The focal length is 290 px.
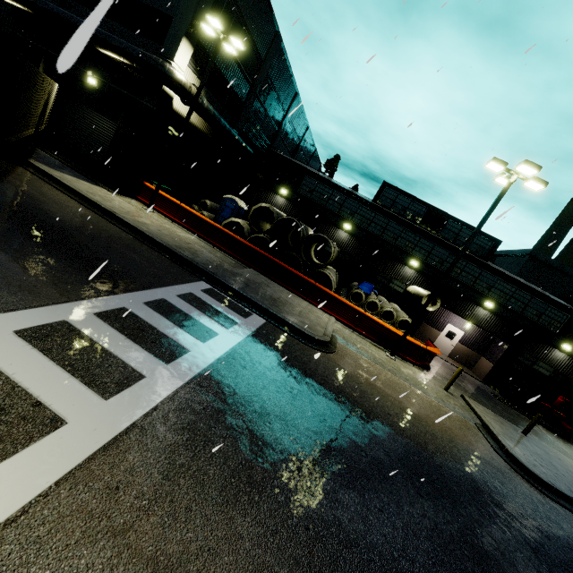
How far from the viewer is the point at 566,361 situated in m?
20.8

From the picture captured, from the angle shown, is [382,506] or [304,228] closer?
[382,506]

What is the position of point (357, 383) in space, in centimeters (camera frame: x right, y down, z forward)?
(235, 321, 946)

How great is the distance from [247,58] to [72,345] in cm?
2320

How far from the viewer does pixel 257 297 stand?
11477 mm

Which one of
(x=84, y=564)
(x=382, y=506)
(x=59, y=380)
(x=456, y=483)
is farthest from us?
(x=456, y=483)

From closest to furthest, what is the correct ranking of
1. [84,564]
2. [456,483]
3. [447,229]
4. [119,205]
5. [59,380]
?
[84,564]
[59,380]
[456,483]
[119,205]
[447,229]

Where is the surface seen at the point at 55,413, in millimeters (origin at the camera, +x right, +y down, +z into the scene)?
(-2897, 1586, 3586)

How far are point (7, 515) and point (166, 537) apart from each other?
1.44 m

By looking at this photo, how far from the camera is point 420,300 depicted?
18.0 m

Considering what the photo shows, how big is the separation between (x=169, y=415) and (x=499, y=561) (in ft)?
21.4

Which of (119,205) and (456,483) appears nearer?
(456,483)

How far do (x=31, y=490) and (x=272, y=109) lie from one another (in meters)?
30.8

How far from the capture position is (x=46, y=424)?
3.41 m

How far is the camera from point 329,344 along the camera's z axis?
11.5 m

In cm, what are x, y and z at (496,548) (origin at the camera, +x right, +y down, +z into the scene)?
(406, 507, 555)

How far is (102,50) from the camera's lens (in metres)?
14.9

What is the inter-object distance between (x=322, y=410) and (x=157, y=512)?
4361 mm

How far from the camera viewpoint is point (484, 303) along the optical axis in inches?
849

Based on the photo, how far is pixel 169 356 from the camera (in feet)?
18.8

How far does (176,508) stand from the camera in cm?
331

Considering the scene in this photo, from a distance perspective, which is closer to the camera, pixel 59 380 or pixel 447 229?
pixel 59 380

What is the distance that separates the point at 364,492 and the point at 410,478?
1.75m
